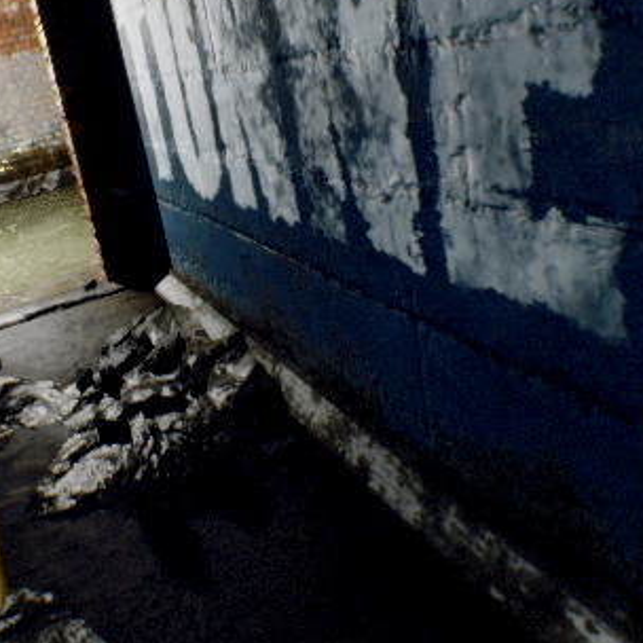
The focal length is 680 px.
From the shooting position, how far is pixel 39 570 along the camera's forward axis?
196 cm

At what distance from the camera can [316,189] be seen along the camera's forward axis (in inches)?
77.5

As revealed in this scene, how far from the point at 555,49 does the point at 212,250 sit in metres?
2.12

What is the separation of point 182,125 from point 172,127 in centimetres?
17

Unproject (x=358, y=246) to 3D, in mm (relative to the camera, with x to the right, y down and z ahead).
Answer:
(88, -210, 1873)

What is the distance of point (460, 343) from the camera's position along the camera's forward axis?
64.2 inches

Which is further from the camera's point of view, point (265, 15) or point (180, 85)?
point (180, 85)

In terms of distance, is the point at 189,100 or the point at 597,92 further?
the point at 189,100

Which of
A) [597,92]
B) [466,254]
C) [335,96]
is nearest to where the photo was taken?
[597,92]

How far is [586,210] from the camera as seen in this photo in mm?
1190

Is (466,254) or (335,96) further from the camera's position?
(335,96)

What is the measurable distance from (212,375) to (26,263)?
4.98 meters

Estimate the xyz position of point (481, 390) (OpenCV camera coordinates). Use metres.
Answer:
(0.33, 0.14, 1.63)

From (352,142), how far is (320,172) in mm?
214

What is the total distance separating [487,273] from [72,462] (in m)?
1.63

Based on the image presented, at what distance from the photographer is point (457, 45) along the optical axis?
1.29 metres

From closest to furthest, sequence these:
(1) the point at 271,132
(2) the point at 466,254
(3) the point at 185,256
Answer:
1. (2) the point at 466,254
2. (1) the point at 271,132
3. (3) the point at 185,256

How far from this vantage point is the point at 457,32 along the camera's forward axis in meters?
1.27

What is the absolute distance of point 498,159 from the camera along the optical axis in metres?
1.31

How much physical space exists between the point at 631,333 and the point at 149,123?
2713 mm

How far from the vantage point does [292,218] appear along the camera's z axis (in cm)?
218

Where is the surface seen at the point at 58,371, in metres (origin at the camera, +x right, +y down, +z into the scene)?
(-1.29, 0.24, 3.18)

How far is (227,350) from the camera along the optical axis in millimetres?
2907
